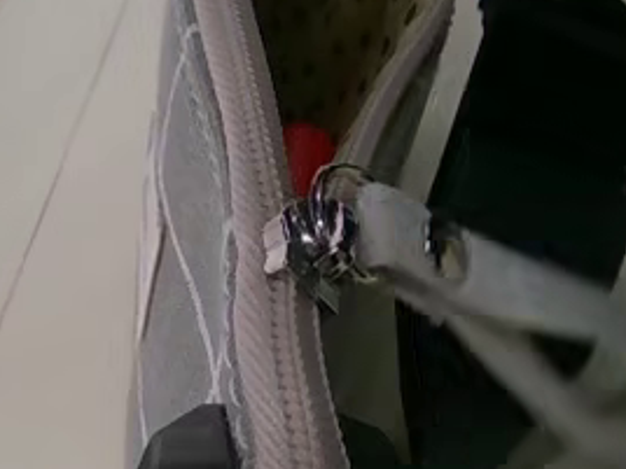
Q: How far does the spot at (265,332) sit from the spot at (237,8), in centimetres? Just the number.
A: 5.9
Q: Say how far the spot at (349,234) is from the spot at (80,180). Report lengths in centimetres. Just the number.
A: 31.3
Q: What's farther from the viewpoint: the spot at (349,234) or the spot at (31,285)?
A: spot at (31,285)
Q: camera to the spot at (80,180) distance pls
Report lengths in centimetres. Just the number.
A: 37.7
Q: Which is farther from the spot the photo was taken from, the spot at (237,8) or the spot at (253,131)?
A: spot at (237,8)
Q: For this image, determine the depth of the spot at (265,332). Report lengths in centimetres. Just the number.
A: 7.7
